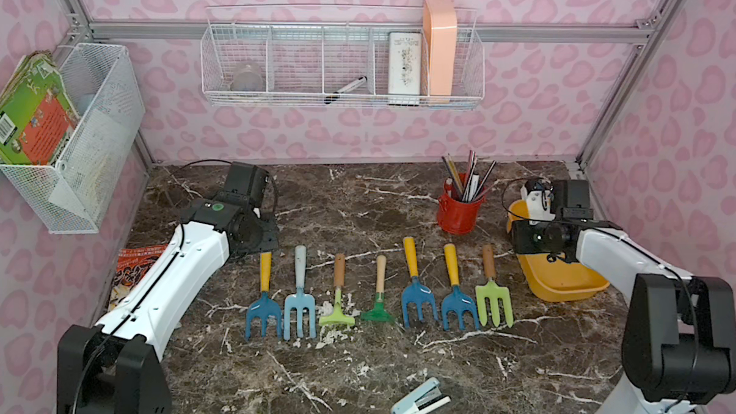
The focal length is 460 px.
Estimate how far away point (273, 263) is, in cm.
103.2
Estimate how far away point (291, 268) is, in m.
1.018
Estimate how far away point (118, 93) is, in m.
0.956
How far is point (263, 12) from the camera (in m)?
0.963
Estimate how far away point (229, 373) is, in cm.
87.7
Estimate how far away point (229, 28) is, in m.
0.942
